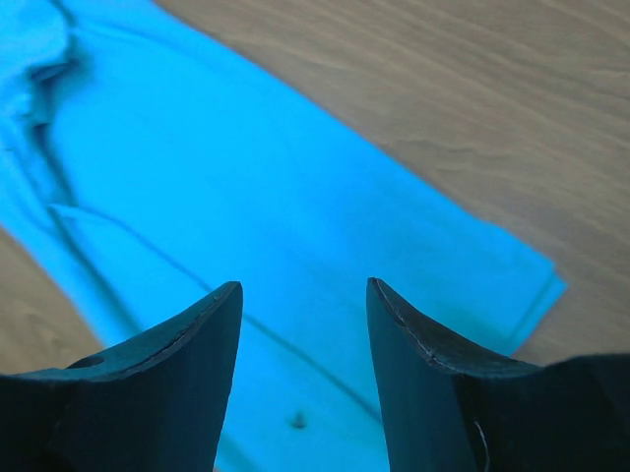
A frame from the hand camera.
1. Can you estimate how far the surface at [394, 111] is from the surface at [210, 357]? In millimetres, please.
roughly 192 millimetres
2. The surface at [210, 357] and the surface at [339, 20]: which of them is farther from the lens?
the surface at [339, 20]
3. Report the depth value at the surface at [353, 147]. In millimetres, please.
roughly 246 millimetres
4. Can you tell how far the surface at [494, 105] is from the camera? In millimetres, please.
roughly 224 millimetres
5. Would you say the surface at [322, 155] lies more than 120 millimetres from where the camera is?
yes
